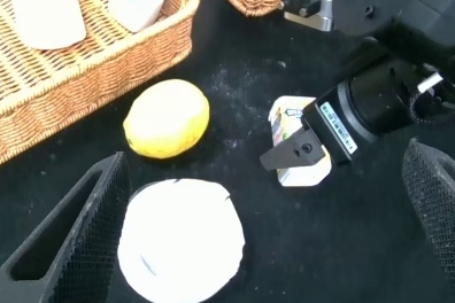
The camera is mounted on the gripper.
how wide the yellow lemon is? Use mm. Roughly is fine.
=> ~80 millimetres.
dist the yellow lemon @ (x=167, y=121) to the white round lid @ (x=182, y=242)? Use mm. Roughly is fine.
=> ~104 millimetres.
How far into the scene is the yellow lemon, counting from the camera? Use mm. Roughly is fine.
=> ~318 millimetres.
